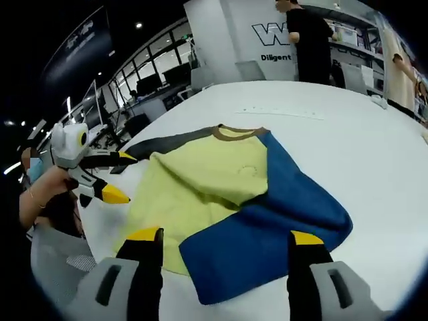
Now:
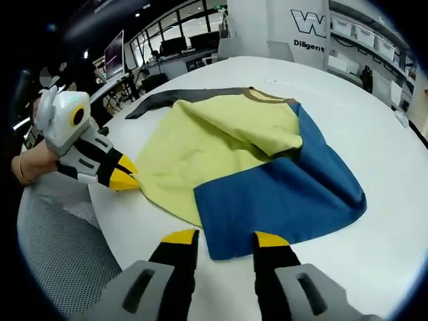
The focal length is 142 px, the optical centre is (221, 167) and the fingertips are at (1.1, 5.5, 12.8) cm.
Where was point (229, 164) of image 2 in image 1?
[203, 217]
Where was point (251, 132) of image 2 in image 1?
[217, 186]
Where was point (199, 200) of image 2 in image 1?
[184, 254]
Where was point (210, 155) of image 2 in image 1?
[187, 210]
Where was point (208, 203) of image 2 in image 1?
[193, 256]
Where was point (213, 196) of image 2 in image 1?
[196, 248]
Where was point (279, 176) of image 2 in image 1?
[251, 223]
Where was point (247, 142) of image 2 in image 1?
[216, 195]
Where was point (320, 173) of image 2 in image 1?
[293, 210]
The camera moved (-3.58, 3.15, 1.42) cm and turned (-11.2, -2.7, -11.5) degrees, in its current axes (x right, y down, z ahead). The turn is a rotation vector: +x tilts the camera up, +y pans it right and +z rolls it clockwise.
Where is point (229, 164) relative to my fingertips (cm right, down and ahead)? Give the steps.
In image 1: (203, 217)
Lens distortion: small
Corrected for the turn = (203, 217) rotated by (11.2, 2.7, 11.5) degrees = (204, 184)
Disparity in x = 204 - 229 = -25 px
Pixels from centre = 204 - 221 = -17 px
Depth = (focal length · move right - pixels from centre · move ahead) / disparity = (142 · (-3.58) - (-17) · 1.42) / (-25) = (-508.36 - (-24.14)) / (-25) = -484.22 / (-25) = 19.4 cm
Right of the camera = (x - centre x) · depth / focal length = (229 - 221) · 19.4 / 142 = 1.1 cm
Down from the camera = (y - centre y) · depth / focal length = (164 - 167) · 19.4 / 142 = -0.4 cm
Offset = (right, down, depth) - fingertips = (1.1, -0.4, 19.4) - (1.1, 5.5, 12.8) = (0.0, -5.9, 6.6) cm
If I closed now, would that point be between the fingertips? no
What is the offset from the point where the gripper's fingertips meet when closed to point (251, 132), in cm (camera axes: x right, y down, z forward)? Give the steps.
In image 1: (217, 186)
Lens distortion: small
Corrected for the turn = (217, 186) rotated by (11.2, 2.7, 11.5) degrees = (223, 158)
Disparity in x = 223 - 251 = -28 px
Pixels from centre = 223 - 221 = 2 px
Depth = (focal length · move right - pixels from centre · move ahead) / disparity = (142 · (-3.58) - 2 · 1.42) / (-28) = (-508.36 - 2.84) / (-28) = -511.2 / (-28) = 18.3 cm
Right of the camera ≈ 4.0 cm
Down from the camera ≈ -4.7 cm
Offset = (right, down, depth) - fingertips = (4.0, -4.7, 18.3) - (1.1, 5.5, 12.8) = (2.9, -10.2, 5.5) cm
If I closed now, would that point be between the fingertips? no
